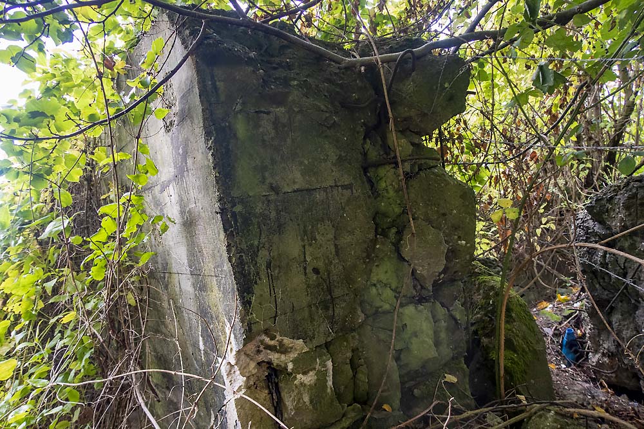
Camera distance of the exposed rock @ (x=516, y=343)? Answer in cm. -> 216 centimetres.
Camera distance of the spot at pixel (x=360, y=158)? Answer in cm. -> 188 centimetres.
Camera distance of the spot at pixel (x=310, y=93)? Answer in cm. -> 175 centimetres.
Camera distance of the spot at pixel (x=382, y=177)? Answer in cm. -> 192 centimetres.
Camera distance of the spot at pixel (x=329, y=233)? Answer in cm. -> 173 centimetres.
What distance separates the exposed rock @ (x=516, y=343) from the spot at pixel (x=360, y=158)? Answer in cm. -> 129 centimetres.
